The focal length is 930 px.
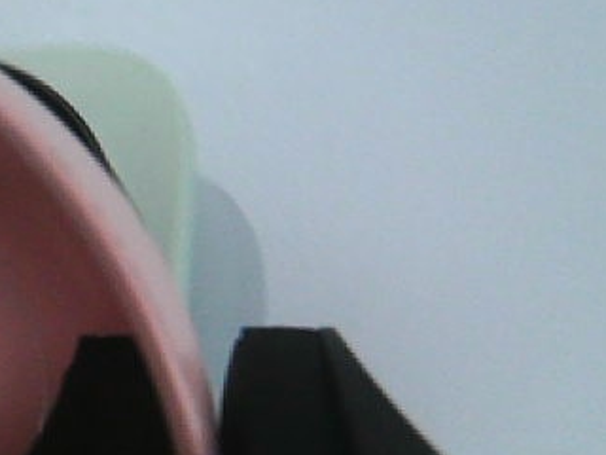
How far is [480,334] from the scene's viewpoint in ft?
1.093

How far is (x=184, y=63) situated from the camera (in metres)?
0.387

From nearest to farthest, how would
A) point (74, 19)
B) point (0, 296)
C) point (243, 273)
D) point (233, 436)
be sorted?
1. point (233, 436)
2. point (0, 296)
3. point (243, 273)
4. point (74, 19)

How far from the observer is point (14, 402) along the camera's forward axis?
150 mm

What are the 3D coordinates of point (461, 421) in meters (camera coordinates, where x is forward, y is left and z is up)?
(0.322, -0.051, -0.063)

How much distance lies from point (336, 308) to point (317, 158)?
0.200 feet

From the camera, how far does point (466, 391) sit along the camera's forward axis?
32.6cm

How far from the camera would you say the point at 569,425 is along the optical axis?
1.048 ft

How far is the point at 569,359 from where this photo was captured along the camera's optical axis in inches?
12.91

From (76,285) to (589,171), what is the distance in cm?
25.2

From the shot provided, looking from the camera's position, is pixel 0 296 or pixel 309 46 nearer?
pixel 0 296

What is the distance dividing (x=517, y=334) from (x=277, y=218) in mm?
93

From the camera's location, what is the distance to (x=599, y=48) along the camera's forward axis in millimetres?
375

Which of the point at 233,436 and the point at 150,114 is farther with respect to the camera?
the point at 150,114

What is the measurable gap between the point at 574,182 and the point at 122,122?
0.542 ft

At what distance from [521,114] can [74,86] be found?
0.169m

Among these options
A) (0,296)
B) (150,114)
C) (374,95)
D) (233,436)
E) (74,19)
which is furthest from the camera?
(74,19)

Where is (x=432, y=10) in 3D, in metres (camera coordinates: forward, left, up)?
(0.389, -0.053, 0.090)

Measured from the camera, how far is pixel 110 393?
4.01 inches

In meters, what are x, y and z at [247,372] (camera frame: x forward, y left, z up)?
(0.107, 0.006, -0.016)

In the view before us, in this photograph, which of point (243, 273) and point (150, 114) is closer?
point (150, 114)

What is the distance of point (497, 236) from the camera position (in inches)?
13.66

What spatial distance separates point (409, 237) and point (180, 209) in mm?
94
